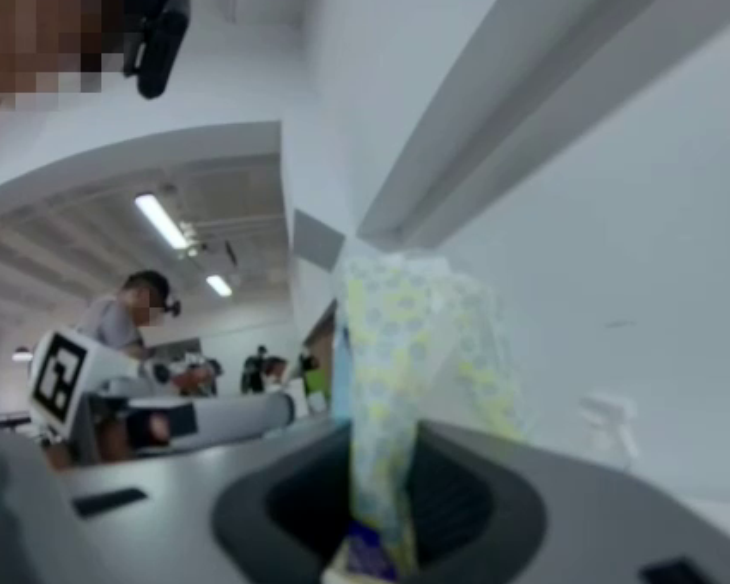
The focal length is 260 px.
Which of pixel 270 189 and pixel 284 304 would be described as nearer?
pixel 270 189

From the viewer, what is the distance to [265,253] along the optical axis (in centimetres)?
438.7

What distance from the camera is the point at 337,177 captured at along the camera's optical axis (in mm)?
908

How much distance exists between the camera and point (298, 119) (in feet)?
3.102

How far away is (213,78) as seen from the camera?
3.184ft

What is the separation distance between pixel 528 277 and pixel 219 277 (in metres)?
5.383

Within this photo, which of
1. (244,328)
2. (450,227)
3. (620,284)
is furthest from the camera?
(244,328)

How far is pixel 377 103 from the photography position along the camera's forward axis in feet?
1.787

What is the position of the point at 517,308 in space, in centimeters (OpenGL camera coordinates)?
(31.1, -3.3, -47.5)

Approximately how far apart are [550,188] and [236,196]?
10.438 ft

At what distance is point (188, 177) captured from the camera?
2214mm

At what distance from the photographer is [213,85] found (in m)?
0.960

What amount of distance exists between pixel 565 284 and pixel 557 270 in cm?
2.8

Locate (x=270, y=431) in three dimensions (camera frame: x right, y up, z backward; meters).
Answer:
(-0.061, -0.088, -0.148)

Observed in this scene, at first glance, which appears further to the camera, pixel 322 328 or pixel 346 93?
pixel 322 328

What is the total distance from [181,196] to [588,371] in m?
3.403

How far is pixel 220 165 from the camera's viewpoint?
7.252 ft
